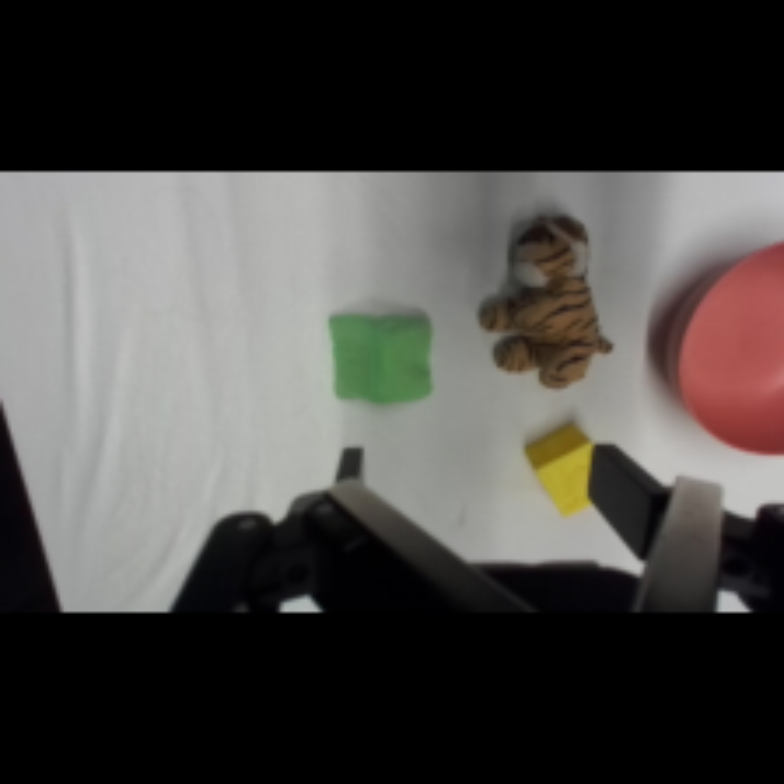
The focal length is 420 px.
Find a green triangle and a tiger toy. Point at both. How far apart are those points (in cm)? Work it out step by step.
Green triangle: at (379, 355), depth ~ 36.8 cm
Tiger toy: at (547, 299), depth ~ 33.6 cm
Offset across the image ~ 14.1 cm
Depth offset = 36.8 - 33.6 = 3.2 cm
Straight-line distance = sqrt(offset across the image**2 + depth offset**2) = sqrt(14.1**2 + 3.2**2) = 14.5 cm
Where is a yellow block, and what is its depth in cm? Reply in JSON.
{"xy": [561, 467], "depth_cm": 37.7}
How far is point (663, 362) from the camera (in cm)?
39.6
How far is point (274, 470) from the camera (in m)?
0.46
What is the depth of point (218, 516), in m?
0.48
